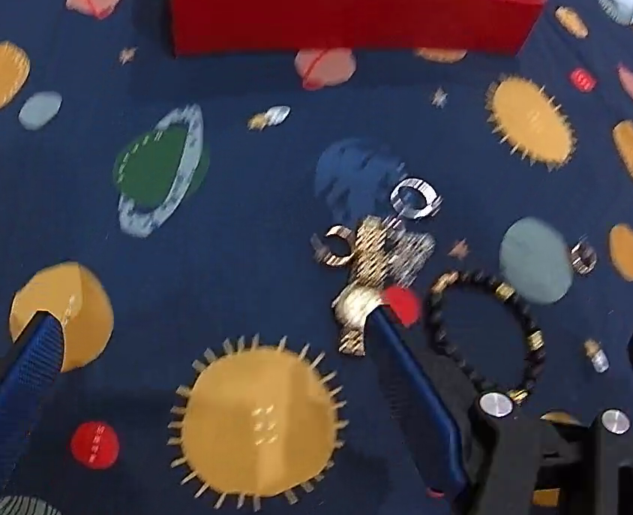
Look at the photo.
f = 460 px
**Question:** Say whether the spot at pixel (330, 422) is located less than 0.081m from the camera that shot this.
**Answer:** no

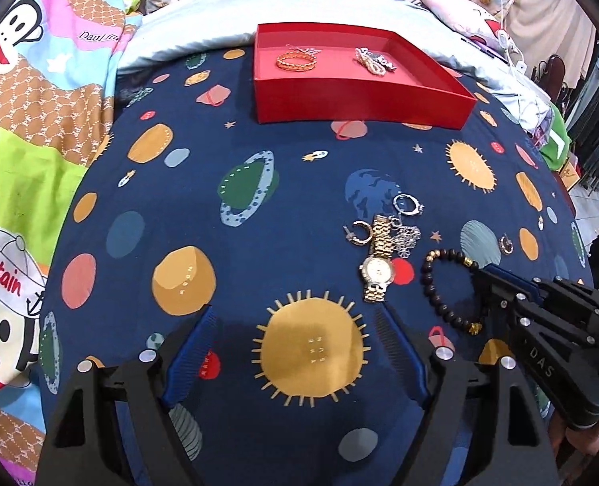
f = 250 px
**Question:** Say whether the spot at pixel (146, 291) is located less than 0.09m from the camera that shot this.
**Answer:** no

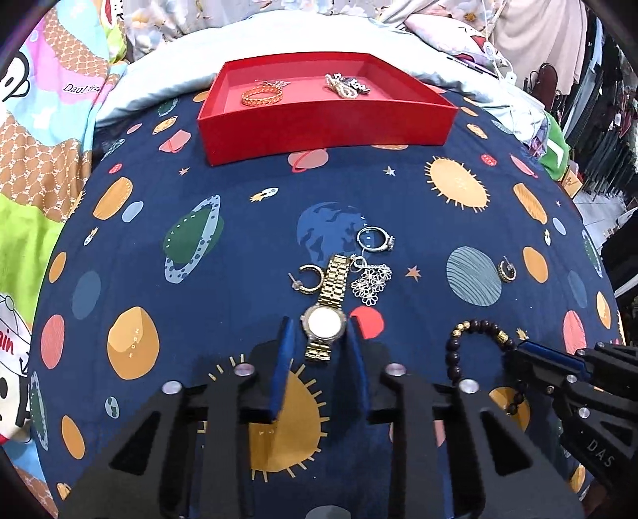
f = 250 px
**Question:** Say whether the spot at pixel (392, 130) is located less than 0.27m from the camera that shot this.
**Answer:** yes

